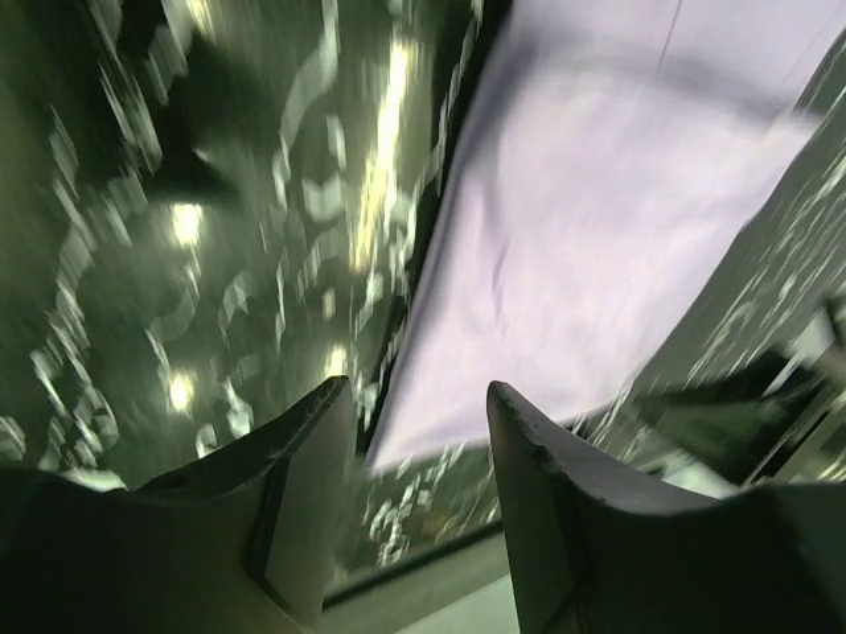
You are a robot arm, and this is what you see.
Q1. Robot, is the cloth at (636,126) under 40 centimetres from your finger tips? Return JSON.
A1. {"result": true}

